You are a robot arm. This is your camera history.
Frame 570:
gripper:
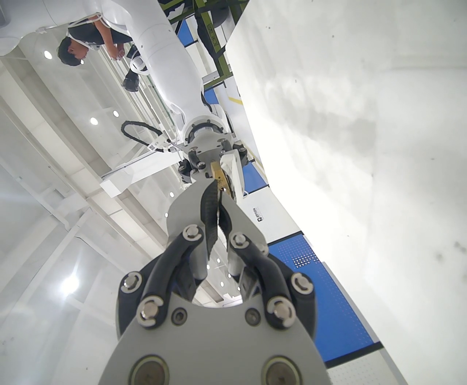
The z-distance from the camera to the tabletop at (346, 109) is 18.1cm.
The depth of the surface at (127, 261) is 393.7cm.
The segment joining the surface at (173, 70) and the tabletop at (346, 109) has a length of 27.1cm.
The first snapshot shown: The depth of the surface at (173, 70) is 29.1cm.
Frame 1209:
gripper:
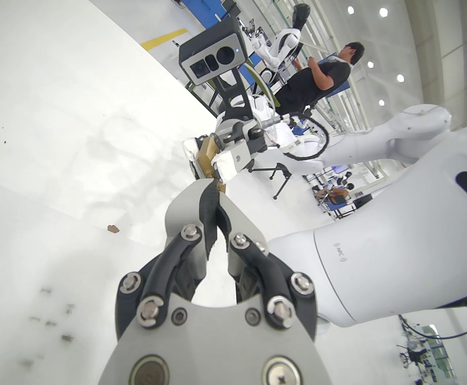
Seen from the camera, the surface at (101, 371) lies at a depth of 14.6cm.
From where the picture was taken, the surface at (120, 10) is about 194.6cm away.
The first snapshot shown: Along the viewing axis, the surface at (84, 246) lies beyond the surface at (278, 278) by 305.0cm.
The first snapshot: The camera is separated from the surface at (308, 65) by 21.1cm.
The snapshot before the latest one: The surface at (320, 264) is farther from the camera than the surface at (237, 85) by 158.8cm.
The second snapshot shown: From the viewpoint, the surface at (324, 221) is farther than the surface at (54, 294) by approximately 428.4cm.
